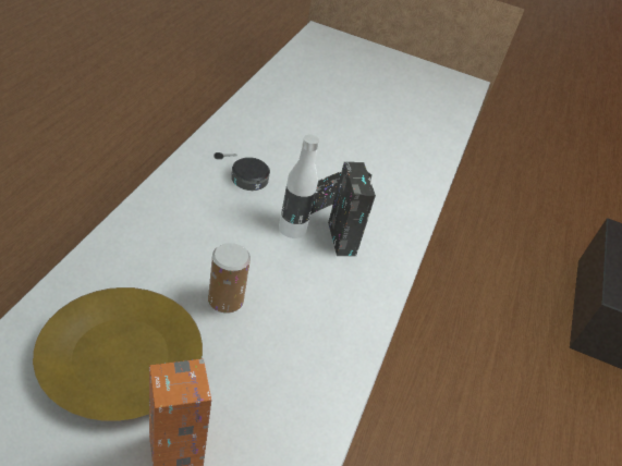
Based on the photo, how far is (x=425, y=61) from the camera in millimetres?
2043

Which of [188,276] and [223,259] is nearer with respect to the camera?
[223,259]

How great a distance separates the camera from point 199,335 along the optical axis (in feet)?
3.56

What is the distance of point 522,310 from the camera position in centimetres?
221.8

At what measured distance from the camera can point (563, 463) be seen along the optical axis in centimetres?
180.1

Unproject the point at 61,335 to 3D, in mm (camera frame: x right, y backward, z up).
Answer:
(-412, -1050, -170)

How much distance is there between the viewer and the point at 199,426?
859 millimetres

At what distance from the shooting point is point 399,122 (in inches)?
68.78

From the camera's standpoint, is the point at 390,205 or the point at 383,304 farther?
the point at 390,205

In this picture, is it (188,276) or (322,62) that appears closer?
(188,276)

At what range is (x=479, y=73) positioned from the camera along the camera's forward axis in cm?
201.1

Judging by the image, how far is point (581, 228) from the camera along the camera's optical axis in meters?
2.63

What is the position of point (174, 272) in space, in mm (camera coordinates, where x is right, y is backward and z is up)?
(-259, -1211, -76)

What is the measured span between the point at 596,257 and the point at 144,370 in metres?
1.75

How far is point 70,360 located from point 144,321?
0.14m

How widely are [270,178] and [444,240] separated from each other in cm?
113.4

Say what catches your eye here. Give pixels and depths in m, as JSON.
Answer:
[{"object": "plate", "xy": [111, 351], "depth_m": 1.055}, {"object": "can", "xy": [249, 173], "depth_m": 1.414}, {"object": "box", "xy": [179, 415], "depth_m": 0.826}]

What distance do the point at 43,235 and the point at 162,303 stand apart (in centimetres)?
114.1
